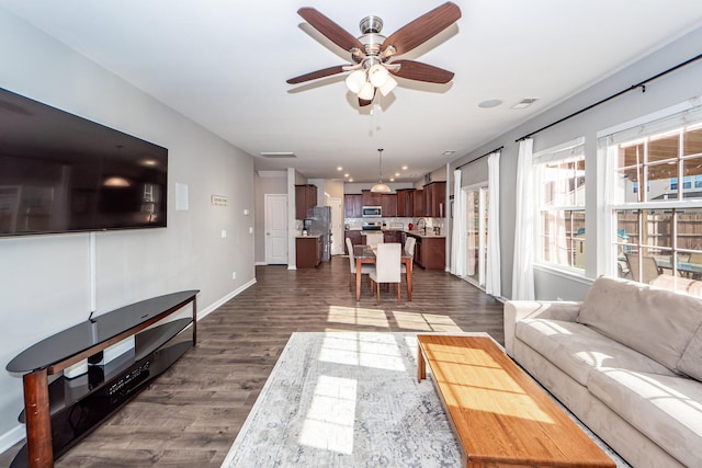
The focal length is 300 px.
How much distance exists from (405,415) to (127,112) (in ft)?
11.6

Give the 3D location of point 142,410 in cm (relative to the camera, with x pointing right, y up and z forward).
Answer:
(-149, -126, 216)

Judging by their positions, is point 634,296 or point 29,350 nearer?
point 29,350

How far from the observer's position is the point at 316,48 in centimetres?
234

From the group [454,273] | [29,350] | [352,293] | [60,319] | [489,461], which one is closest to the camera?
[489,461]

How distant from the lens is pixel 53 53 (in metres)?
2.15

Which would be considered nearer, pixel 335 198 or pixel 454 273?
pixel 454 273

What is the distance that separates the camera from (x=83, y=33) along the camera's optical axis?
83.0 inches

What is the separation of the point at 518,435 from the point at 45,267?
2992 millimetres

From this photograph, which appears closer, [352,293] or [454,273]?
[352,293]

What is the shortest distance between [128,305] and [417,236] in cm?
656

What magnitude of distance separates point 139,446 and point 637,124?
4.36 m

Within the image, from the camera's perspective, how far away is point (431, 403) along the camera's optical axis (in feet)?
7.14

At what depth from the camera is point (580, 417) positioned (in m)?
1.92

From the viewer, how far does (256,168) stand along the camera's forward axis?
7.78 meters

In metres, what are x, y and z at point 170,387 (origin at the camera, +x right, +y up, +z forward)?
(-1.46, -1.24, 2.44)

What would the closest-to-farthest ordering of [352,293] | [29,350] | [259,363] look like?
[29,350]
[259,363]
[352,293]

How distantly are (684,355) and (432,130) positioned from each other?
3.70 meters

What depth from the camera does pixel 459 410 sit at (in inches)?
60.7

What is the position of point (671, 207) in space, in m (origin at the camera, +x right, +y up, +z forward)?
(2.53, 0.21, 2.38)

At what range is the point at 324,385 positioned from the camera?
2.44m

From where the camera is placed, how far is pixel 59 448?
5.52ft

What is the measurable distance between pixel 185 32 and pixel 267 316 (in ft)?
10.7
